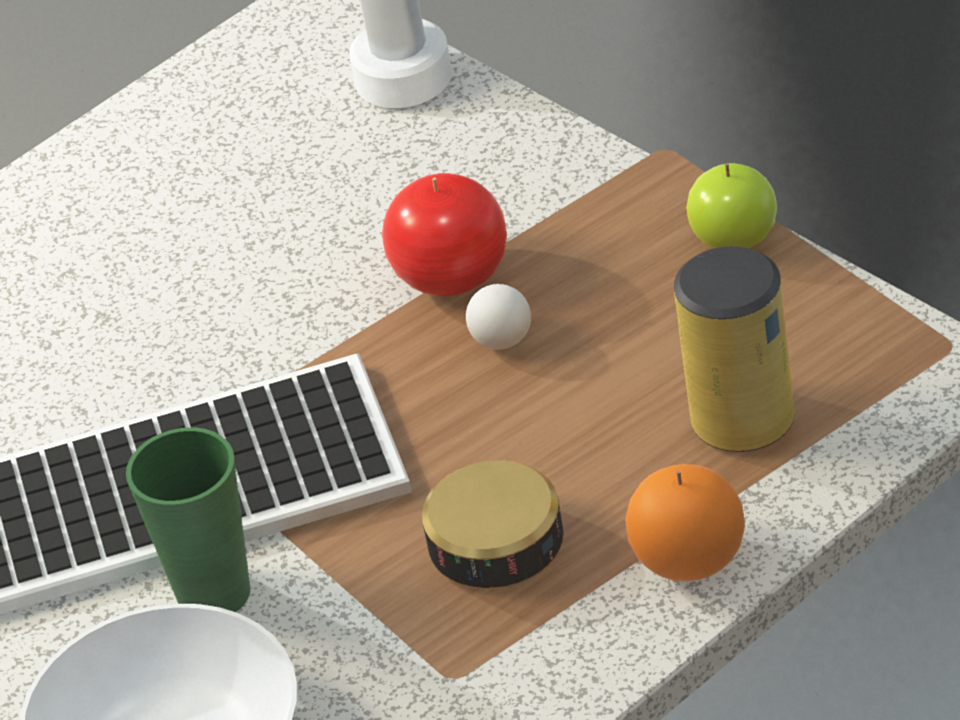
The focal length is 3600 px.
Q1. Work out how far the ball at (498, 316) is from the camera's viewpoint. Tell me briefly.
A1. Depth: 2.35 m.

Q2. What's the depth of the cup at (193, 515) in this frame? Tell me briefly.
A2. It's 2.15 m away.

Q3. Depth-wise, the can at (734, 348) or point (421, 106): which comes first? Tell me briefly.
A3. It's the can at (734, 348).

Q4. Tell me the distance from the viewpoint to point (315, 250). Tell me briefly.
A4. Around 2.48 m.

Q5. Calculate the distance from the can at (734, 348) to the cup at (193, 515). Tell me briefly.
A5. That's roughly 0.35 m.

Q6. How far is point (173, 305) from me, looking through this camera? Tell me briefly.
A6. 2.45 m from the camera.

